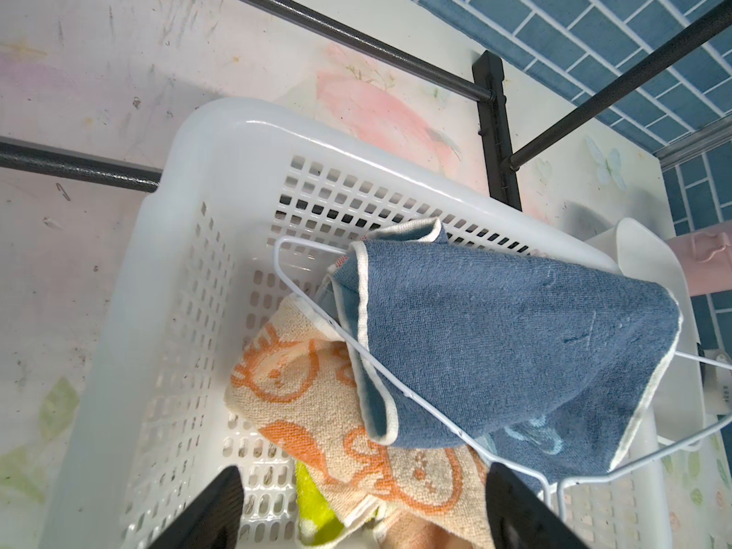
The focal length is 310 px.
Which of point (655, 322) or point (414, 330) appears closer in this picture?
point (414, 330)

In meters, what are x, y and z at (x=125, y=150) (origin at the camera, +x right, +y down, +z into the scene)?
(-0.162, -0.078, 0.212)

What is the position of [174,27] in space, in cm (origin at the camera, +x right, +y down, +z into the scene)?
(-14.9, -17.9, 25.0)

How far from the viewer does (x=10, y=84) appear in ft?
0.632

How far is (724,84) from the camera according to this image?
0.532 m

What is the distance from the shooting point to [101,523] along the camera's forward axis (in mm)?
91

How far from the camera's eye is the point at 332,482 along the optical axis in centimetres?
16.9

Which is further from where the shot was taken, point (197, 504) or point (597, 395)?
point (597, 395)

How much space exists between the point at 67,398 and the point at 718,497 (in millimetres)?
811

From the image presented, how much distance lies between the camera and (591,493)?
234 mm

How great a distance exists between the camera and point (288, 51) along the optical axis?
0.294 meters

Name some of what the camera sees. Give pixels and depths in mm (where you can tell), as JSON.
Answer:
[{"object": "white wire hanger", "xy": [406, 392]}, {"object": "denim-blue towel", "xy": [505, 332], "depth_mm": 203}, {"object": "orange-cream towel", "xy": [305, 409], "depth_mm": 157}]

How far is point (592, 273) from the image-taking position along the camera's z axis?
0.232m

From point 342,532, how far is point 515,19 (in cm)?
59.6

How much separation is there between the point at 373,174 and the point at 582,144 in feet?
1.650

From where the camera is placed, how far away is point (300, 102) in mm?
286

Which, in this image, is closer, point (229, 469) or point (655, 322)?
point (229, 469)

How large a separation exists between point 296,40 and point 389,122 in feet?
0.360
